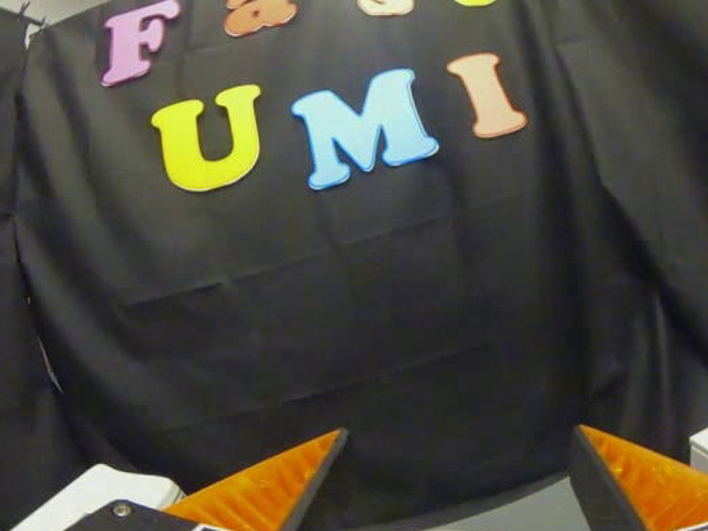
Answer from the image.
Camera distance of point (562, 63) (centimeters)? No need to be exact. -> 114cm
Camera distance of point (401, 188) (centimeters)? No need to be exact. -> 121cm
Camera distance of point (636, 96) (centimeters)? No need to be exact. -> 90cm
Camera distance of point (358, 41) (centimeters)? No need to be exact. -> 124cm
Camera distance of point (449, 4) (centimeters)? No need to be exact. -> 126cm
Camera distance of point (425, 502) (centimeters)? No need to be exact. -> 117cm
